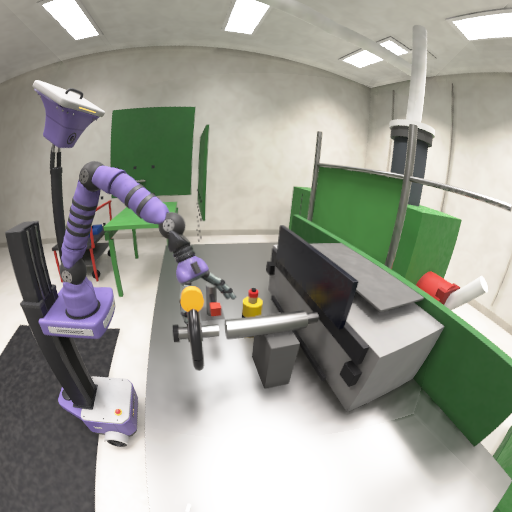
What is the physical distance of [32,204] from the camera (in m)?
3.129

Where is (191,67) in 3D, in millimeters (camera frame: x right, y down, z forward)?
(-1173, -3427, 3156)

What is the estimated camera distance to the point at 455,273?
2.875 m

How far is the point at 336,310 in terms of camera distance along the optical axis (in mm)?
556

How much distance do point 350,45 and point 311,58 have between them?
39.60 inches

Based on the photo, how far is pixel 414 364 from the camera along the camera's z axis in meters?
0.555

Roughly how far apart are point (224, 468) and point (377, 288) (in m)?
0.652

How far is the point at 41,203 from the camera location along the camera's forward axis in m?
3.207

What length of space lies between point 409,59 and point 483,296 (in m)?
4.002

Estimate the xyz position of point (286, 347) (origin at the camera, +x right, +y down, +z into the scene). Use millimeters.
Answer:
(78, 233, 559)

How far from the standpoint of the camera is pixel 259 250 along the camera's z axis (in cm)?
165.6

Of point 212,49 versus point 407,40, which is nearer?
point 407,40

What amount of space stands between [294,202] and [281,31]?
3.082 m

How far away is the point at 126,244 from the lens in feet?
12.527

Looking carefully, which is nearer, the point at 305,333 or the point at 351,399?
the point at 351,399

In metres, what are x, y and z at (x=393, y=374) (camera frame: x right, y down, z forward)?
(0.388, 0.334, 0.519)

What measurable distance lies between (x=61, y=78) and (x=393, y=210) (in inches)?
220.74

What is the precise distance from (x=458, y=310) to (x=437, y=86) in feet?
12.734

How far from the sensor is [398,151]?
1739 millimetres

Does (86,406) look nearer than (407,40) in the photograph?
Yes

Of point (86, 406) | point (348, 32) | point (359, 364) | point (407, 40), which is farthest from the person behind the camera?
point (407, 40)

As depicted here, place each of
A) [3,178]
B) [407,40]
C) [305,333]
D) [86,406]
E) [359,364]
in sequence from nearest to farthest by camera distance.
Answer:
1. [359,364]
2. [305,333]
3. [86,406]
4. [407,40]
5. [3,178]

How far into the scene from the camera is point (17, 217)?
10.058 feet
